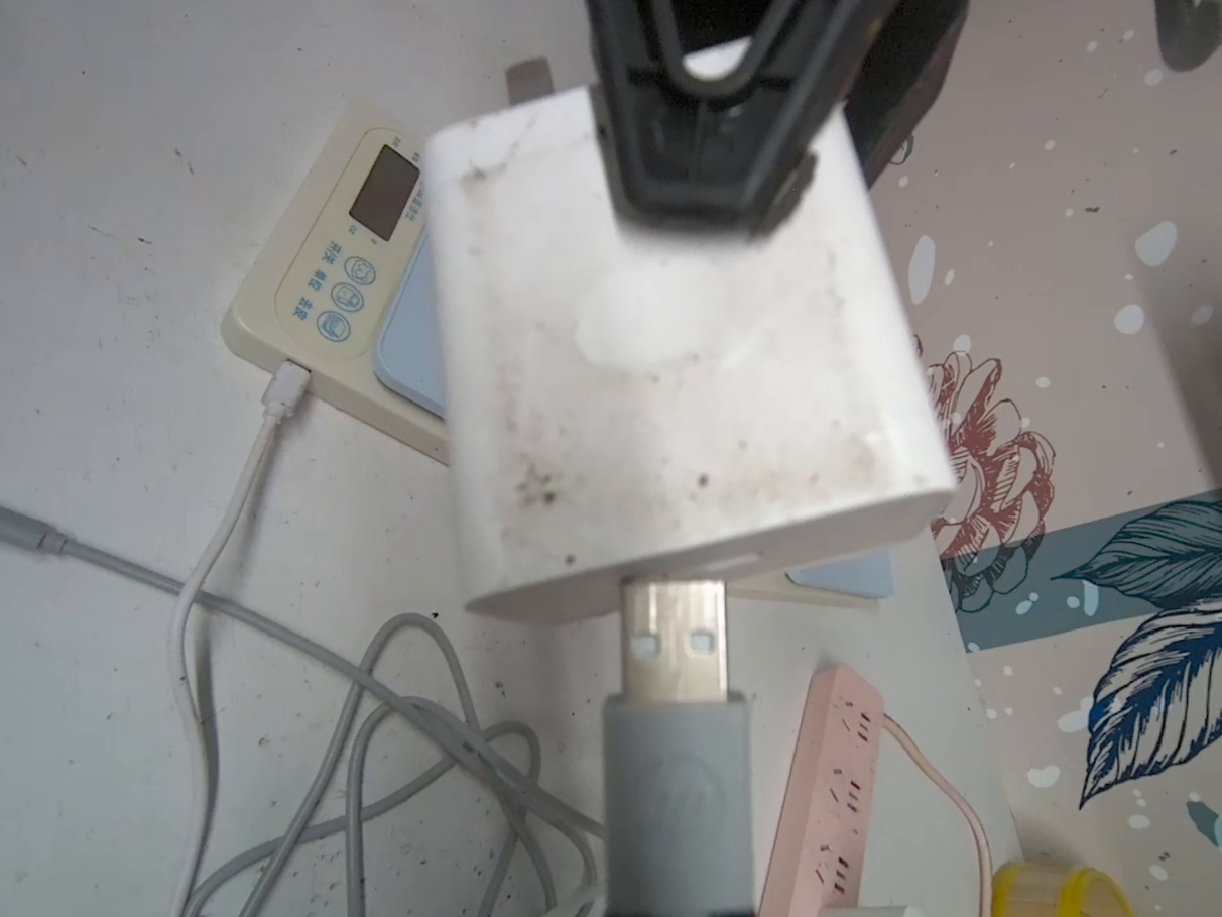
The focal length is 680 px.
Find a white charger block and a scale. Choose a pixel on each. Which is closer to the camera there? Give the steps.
White charger block: at (691, 425), depth ~ 7.2 cm
Scale: at (335, 307), depth ~ 27.4 cm
Compare the depths: 7.2 < 27.4
Closer to the camera: white charger block
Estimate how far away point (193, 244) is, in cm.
26.2
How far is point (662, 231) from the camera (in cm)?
7.7
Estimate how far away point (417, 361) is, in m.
0.28
